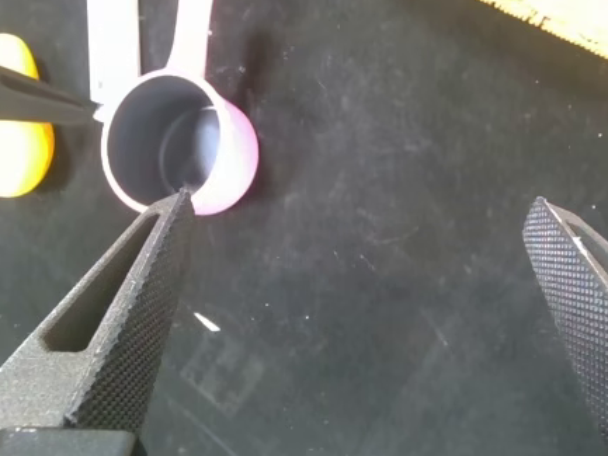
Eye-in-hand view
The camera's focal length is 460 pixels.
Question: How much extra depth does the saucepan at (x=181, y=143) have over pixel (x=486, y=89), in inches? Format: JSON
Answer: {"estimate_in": 2.7}

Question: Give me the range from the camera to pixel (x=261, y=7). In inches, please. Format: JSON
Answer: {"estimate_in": 12.5}

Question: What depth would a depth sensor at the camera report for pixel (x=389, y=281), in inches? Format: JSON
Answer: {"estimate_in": 11.2}

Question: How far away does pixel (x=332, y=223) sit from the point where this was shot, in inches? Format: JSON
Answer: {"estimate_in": 11.7}

